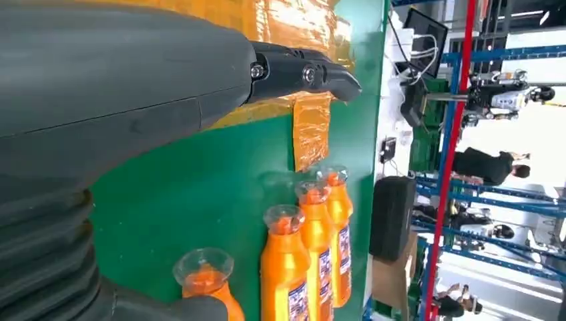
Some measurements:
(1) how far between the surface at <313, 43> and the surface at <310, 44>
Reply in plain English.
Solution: About 11 millimetres, straight-line.
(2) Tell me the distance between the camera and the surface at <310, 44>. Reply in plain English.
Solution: I'd estimate 484 millimetres.
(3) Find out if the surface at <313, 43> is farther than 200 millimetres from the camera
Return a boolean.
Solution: True
